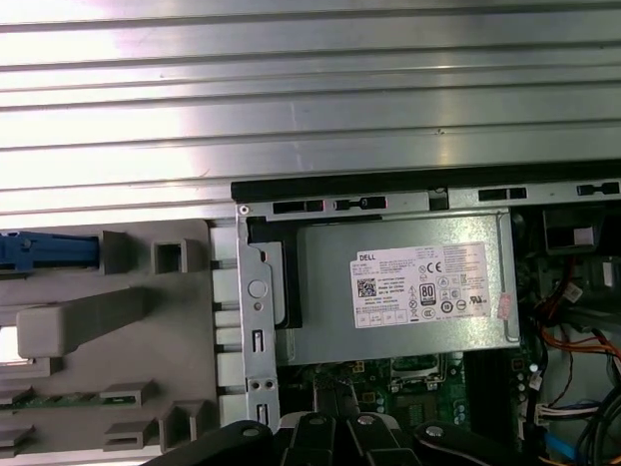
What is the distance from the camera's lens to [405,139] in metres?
0.38

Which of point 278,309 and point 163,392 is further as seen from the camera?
point 163,392

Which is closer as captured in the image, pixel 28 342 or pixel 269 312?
pixel 269 312

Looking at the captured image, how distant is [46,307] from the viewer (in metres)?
0.23

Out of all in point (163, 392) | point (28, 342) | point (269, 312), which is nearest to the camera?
point (269, 312)

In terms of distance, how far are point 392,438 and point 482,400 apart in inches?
11.93

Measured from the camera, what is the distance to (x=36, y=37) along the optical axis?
1.239 feet

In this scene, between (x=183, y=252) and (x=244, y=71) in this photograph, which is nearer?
(x=183, y=252)

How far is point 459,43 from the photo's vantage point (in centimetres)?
38.9

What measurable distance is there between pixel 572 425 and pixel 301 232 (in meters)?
0.31

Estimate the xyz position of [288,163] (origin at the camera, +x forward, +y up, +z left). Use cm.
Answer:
(38.0, 6.7, 2.1)

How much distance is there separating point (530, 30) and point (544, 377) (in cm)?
33.5

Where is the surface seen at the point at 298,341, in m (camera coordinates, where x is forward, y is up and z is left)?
(0.216, -0.060, 0.007)

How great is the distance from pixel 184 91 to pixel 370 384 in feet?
1.07

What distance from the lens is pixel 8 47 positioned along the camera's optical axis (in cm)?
37.7

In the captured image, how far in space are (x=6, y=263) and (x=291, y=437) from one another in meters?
0.21

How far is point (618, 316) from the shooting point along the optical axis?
299mm

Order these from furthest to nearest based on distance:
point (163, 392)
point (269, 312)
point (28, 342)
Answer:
point (163, 392) > point (28, 342) > point (269, 312)

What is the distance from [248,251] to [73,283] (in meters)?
0.25

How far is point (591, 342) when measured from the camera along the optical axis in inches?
13.53

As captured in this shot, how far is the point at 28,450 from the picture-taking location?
0.35 meters

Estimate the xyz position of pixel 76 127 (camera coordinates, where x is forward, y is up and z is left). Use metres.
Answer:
(0.376, 0.101, 0.224)

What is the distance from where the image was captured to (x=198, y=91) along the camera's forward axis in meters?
0.38
